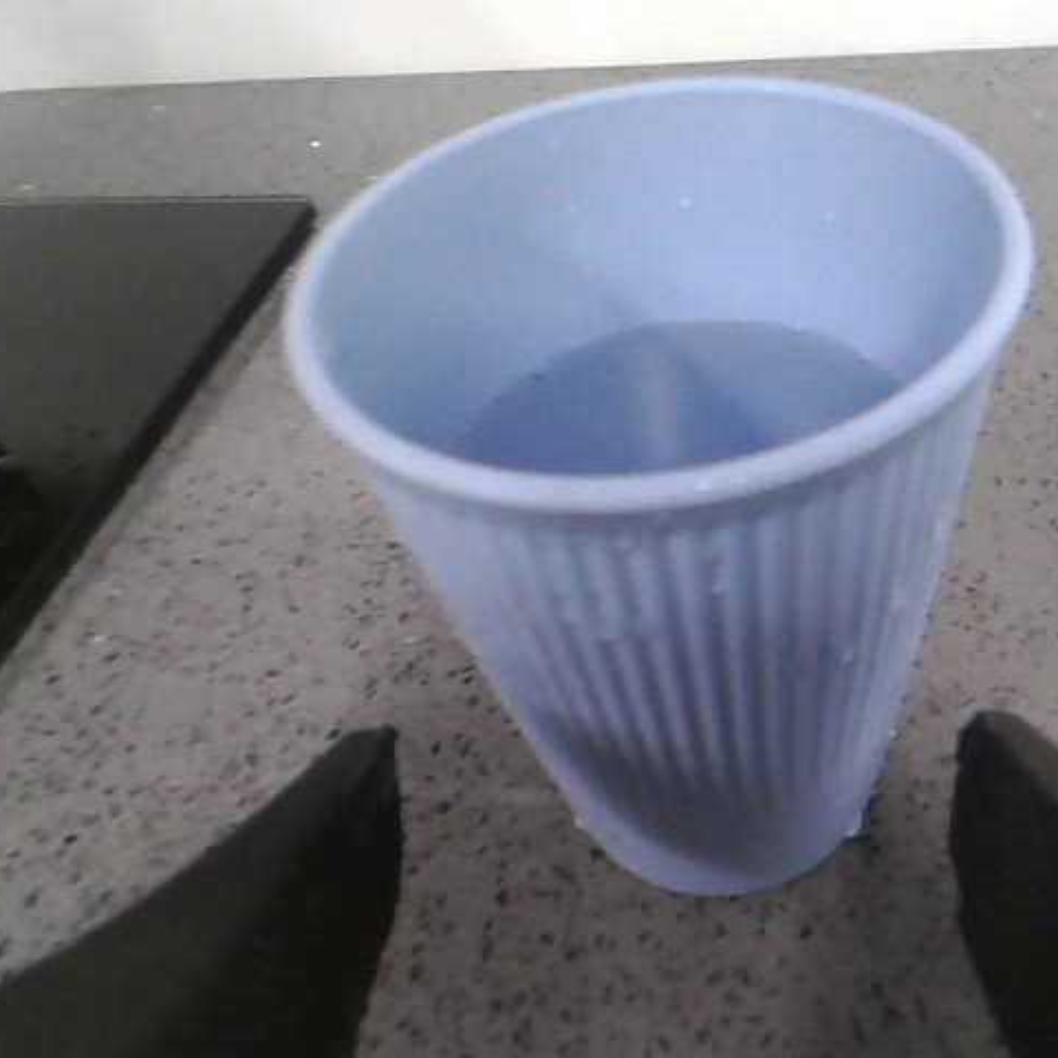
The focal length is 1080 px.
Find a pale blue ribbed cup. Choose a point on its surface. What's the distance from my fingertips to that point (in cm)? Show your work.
Where the fingertips would meet: pixel (691, 799), depth: about 11.7 cm
Pale blue ribbed cup: pixel (693, 633), depth: about 11.3 cm
Forward = object depth - fingertip depth = 11.3 - 11.7 = -0.4 cm
Right of the fingertips: about 0.0 cm
Down from the fingertips: about -1.8 cm
Total distance = sqrt(forward^2 + right^2 + down^2) = sqrt((-0.4)^2 + 0.0^2 + (-1.8)^2) = 1.8 cm
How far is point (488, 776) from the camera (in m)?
0.20
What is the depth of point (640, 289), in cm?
16.8
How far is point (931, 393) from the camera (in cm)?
10.3
